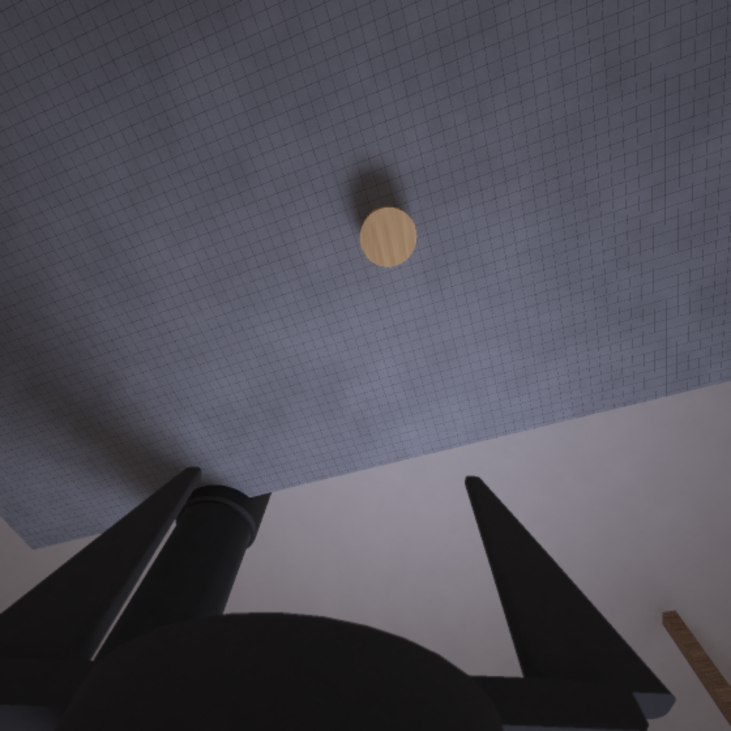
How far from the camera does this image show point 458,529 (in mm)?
1609

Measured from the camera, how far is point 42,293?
327mm

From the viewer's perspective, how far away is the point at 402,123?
0.267 meters

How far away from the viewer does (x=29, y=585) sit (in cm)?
184.6

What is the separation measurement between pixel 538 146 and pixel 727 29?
0.127 meters

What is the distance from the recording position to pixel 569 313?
321mm

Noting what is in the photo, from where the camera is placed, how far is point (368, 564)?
1716 mm

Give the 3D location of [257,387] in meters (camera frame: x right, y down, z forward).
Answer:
(-0.104, 0.021, 0.359)

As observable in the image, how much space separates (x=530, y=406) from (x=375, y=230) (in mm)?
225

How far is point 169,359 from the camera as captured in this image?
35.0 centimetres

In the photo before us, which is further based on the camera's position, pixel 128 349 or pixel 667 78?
pixel 128 349

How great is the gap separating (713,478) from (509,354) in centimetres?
172.5

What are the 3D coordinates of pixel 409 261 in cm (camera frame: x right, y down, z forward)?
(3.6, -8.5, 30.7)

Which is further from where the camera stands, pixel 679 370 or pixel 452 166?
pixel 679 370

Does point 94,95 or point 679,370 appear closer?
point 94,95

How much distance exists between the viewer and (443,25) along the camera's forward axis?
24.4cm

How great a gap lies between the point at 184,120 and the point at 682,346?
0.446 metres
